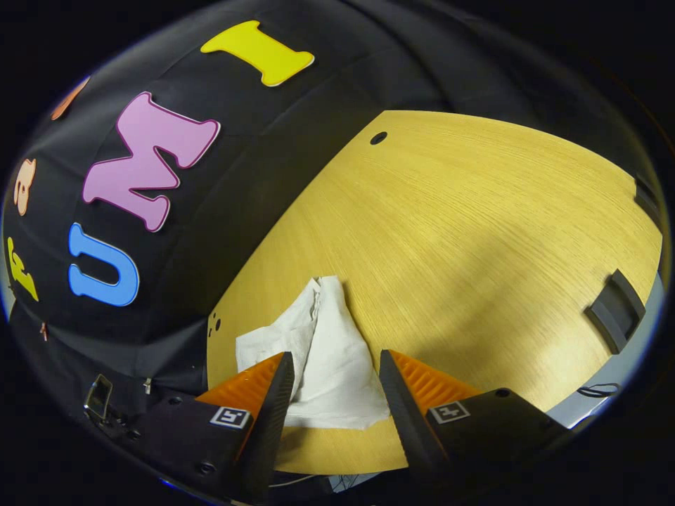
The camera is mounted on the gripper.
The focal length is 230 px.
Operator: How far is it from the trousers seen at (330,351) over to the surface at (252,310), in centimetres? Roughly is fine. Reply in plain English.
Robot: A straight line from the trousers seen at (330,351) to the surface at (252,310) would be 34 centimeters long.
Operator: Not the pixel distance, the real one: how far is the surface at (362,280) from the surface at (194,370), in centimetres? Roughly is fine. Reply in plain English.
Robot: The 3D distance between the surface at (362,280) and the surface at (194,370) comes to 108 centimeters.
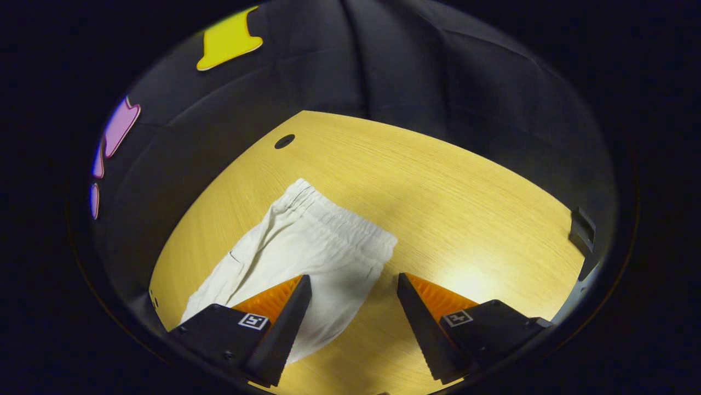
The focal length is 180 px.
Operator: How far is it from the trousers seen at (306,241) over to the gathered elastic waist seen at (342,216), in centimetres? Roughly is fine. Reply in plain English.
Robot: A straight line from the trousers seen at (306,241) to the gathered elastic waist seen at (342,216) would be 5 centimeters long.
Operator: Not the pixel distance, the real one: how far is the surface at (253,84) from the surface at (339,314), in centimetres? Roughly is fine. Reply in plain English.
Robot: The 3D distance between the surface at (253,84) and the surface at (339,314) comes to 52 centimeters.
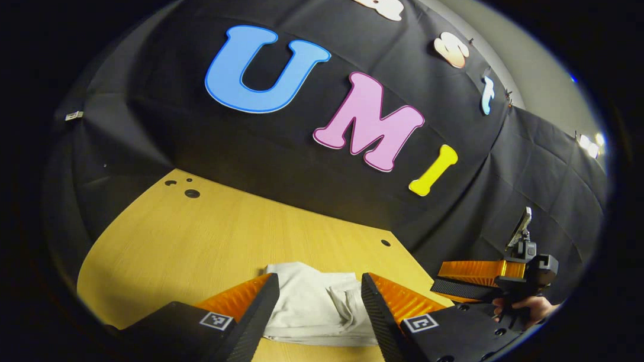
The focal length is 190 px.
Operator: How far is it from the wooden table seen at (199,241) over to the surface at (199,230), in centimetres? Roughly is fine. Reply in plain English.
Robot: A straight line from the wooden table seen at (199,241) to the surface at (199,230) would be 4 centimeters long.
Operator: Not the pixel distance, the real one: how far is the surface at (329,162) from the surface at (213,228), in centimetres? Roughly is fine. Reply in plain English.
Robot: The 3D distance between the surface at (329,162) and the surface at (213,228) comes to 43 centimeters.
